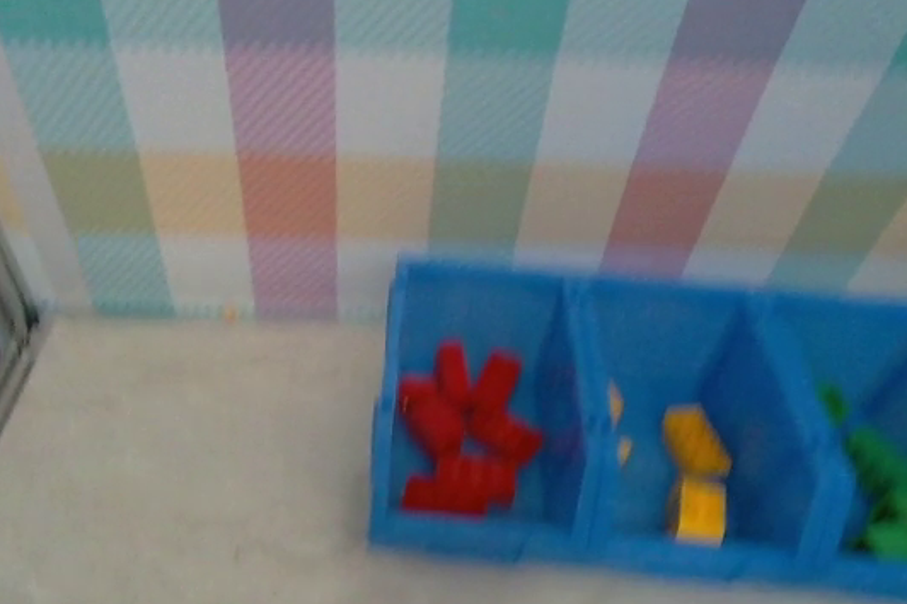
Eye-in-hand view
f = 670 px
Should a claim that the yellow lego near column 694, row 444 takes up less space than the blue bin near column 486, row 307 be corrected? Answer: no
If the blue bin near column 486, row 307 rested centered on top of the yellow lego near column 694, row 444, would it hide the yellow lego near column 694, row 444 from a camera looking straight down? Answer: yes
